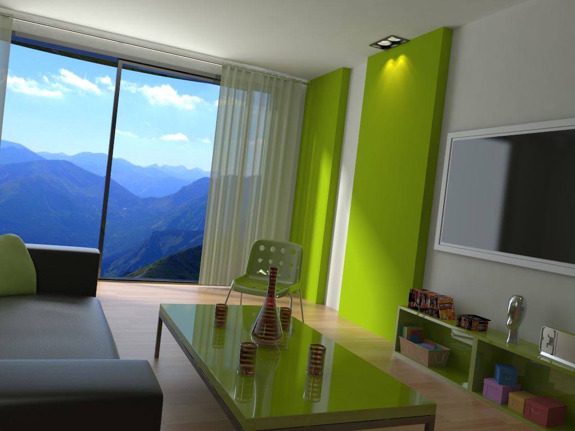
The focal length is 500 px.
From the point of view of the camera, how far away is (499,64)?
358 cm

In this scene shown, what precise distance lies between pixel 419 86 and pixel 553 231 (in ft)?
5.80

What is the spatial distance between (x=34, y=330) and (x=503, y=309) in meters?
2.82

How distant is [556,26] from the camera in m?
3.18

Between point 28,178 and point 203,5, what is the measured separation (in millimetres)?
8002

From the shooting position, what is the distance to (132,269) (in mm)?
11558

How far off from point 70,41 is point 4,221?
21.6ft

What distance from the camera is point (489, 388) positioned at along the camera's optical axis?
121 inches

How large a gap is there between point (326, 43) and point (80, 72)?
795 cm

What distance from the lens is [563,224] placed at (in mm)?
2967

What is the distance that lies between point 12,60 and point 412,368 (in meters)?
10.2

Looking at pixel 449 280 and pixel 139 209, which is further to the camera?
pixel 139 209

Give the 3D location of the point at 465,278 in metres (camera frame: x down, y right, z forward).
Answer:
(0.46, 1.32, 3.68)

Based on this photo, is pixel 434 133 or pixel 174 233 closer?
pixel 434 133

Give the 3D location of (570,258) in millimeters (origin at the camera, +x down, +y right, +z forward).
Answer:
(254, 1653, 2905)

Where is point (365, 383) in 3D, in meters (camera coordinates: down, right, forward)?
(0.72, 0.33, 2.13)

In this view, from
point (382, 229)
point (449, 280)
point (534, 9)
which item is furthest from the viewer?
point (382, 229)

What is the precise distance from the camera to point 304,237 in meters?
5.96

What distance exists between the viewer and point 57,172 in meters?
10.8

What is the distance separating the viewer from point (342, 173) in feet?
17.9

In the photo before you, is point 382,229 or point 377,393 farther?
point 382,229

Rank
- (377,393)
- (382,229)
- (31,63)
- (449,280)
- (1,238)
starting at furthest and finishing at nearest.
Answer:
(31,63), (382,229), (449,280), (1,238), (377,393)

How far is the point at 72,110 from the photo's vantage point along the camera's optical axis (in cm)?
1083
